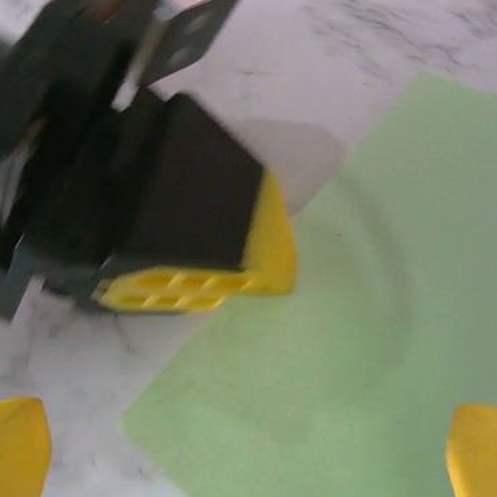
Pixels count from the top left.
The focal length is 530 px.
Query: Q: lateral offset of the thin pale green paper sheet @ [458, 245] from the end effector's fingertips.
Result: 77 mm right, roughly.
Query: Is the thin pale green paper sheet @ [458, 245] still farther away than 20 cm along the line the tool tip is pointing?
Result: no
